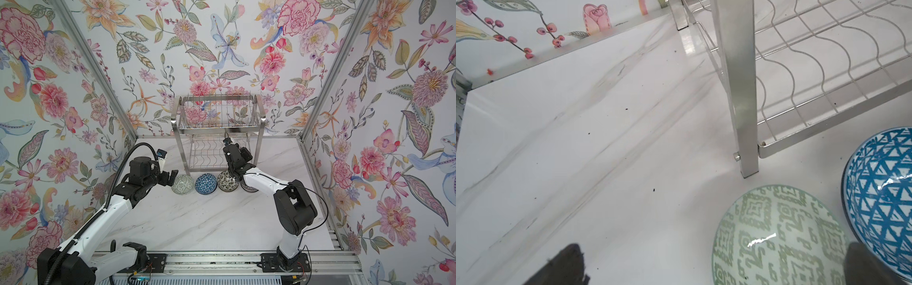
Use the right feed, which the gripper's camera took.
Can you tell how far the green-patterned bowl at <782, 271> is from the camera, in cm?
26.8cm

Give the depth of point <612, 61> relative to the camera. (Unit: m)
0.448m

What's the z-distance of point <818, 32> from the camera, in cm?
35.8cm

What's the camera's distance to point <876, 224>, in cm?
24.6cm

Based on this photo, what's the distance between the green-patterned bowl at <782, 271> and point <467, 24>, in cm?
56.7cm

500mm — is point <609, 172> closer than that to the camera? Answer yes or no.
yes

